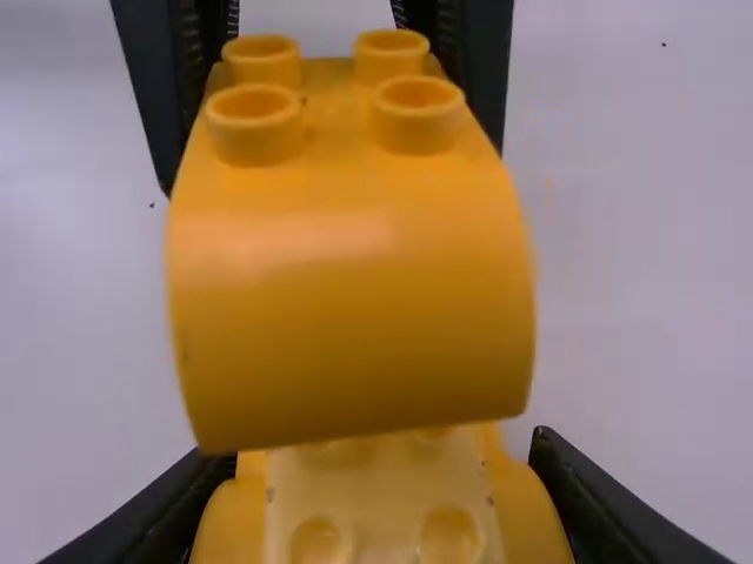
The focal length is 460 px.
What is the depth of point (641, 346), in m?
0.129
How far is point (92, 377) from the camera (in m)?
0.120
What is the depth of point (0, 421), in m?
0.111
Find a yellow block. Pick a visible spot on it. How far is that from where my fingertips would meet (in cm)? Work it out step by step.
Where the fingertips would meet: pixel (381, 456), depth ≈ 9.5 cm
Yellow block: pixel (351, 296), depth ≈ 4.2 cm
Ahead = object depth - fingertip depth = 4.2 - 9.5 = -5.3 cm
Right of the fingertips ≈ -0.3 cm
Down from the fingertips ≈ -3.4 cm
Total distance = √(ahead² + right² + down²) = √((-5.3)² + (-0.3)² + (-3.4)²) = 6.3 cm
